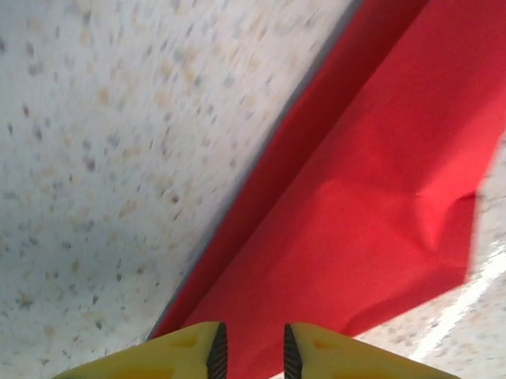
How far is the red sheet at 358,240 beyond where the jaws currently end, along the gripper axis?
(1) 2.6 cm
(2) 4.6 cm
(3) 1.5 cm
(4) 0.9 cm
2
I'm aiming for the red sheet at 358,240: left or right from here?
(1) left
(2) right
2
